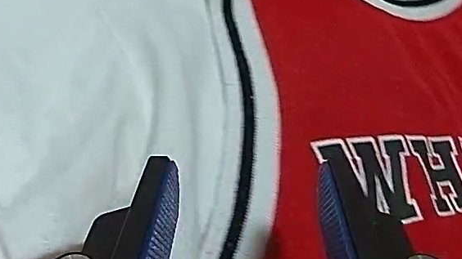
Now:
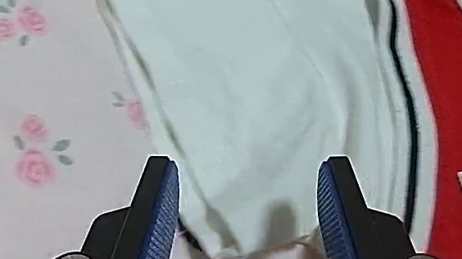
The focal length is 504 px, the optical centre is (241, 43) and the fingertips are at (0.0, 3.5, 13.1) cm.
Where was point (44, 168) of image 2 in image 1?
out of view
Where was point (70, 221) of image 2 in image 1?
out of view
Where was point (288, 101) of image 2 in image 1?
[90, 89]
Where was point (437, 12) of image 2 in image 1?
out of view
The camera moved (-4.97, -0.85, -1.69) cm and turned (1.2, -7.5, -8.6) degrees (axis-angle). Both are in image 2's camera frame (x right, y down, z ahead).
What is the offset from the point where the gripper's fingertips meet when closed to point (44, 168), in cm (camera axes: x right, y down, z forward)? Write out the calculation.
In image 1: out of view, so can't triangulate
Depth ≈ 14.1 cm
Right of the camera ≈ -6.0 cm
Down from the camera ≈ 3.8 cm
From the fingertips = (right, down, depth) − fingertips = (-6.0, 3.8, 14.1) − (0.0, 3.5, 13.1) = (-6.0, 0.3, 1.0) cm
Is that point where the fingertips would close? no
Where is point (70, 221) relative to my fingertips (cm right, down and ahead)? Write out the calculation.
In image 1: out of view, so can't triangulate
Depth ≈ 13.5 cm
Right of the camera ≈ -5.0 cm
Down from the camera ≈ 5.2 cm
From the fingertips = (right, down, depth) − fingertips = (-5.0, 5.2, 13.5) − (0.0, 3.5, 13.1) = (-5.0, 1.7, 0.4) cm
Is that point where the fingertips would close? no
